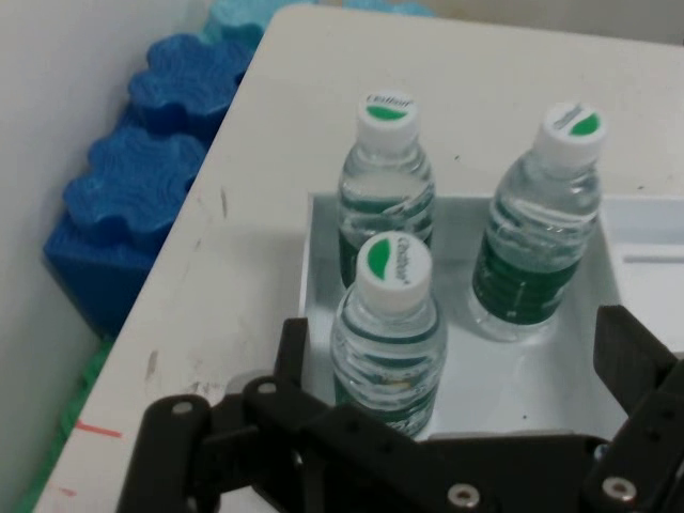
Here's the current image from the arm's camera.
How far is point (259, 319) from where the picture was taken?
A. 95.5 cm B. 135.2 cm C. 67.5 cm D. 47.7 cm
D. 47.7 cm
How far is point (628, 265) from where the picture was taken?
A. 25.2 cm B. 66.2 cm C. 40.8 cm
C. 40.8 cm
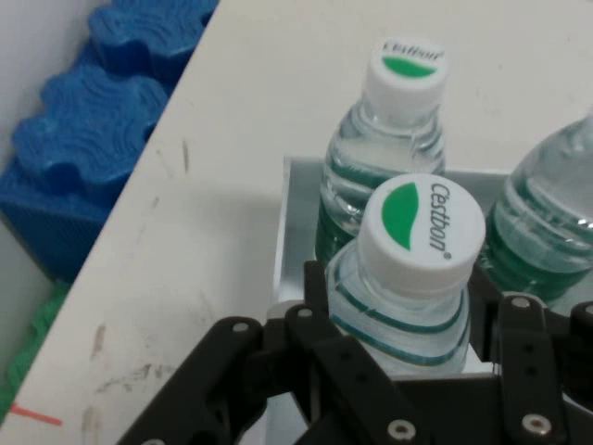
How far is point (57, 131) from where the picture was taken?
A. 96.7 cm B. 48.2 cm
B. 48.2 cm
How far is point (9, 274) from where the picture was taken?
A. 30.7 cm B. 56.7 cm
B. 56.7 cm
